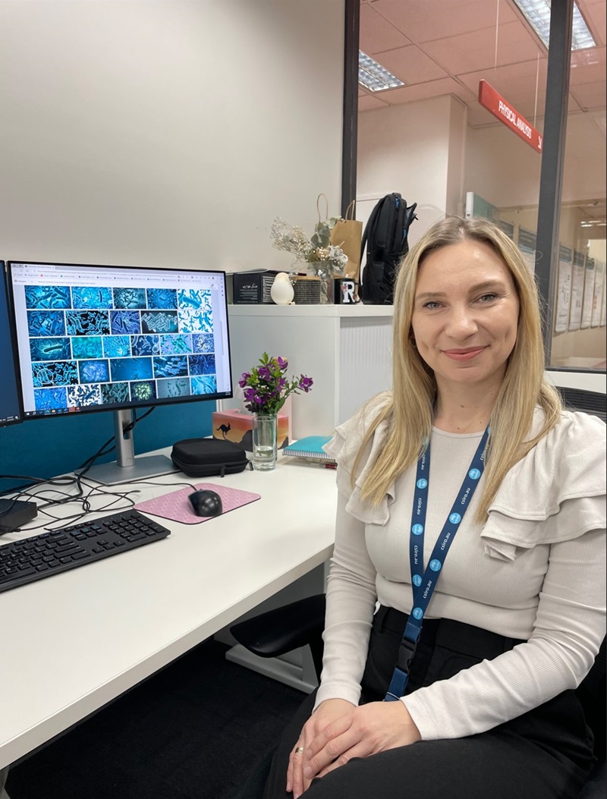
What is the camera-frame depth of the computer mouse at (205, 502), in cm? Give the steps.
Opposite edges: (189, 502), (222, 502)
Physical span across the view ≈ 7.5 cm
Span in the image = 222 - 189 = 33 px
Focal length ≈ 590 px
Distance from the camera = focal length · physical span / span in the image = 590 · 7.5 / 33 = 134.1 cm
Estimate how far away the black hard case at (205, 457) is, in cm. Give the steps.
Opposite edges: (171, 459), (246, 455)
Physical span across the view ≈ 20.8 cm
Span in the image = √((246 - 171)² + (459 - 455)²) = 75 px
Distance from the camera = focal length · physical span / span in the image = 590 · 20.8 / 75 = 163.6 cm
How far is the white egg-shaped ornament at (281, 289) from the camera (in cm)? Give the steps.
Opposite edges: (282, 272), (282, 305)
Physical span across the view ≈ 11.5 cm
Span in the image = 305 - 272 = 33 px
Distance from the camera = focal length · physical span / span in the image = 590 · 11.5 / 33 = 205.6 cm
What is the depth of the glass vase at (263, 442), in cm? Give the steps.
Opposite edges: (264, 415), (264, 471)
Physical span across the view ≈ 16.2 cm
Span in the image = 471 - 415 = 56 px
Distance from the camera = focal length · physical span / span in the image = 590 · 16.2 / 56 = 170.7 cm
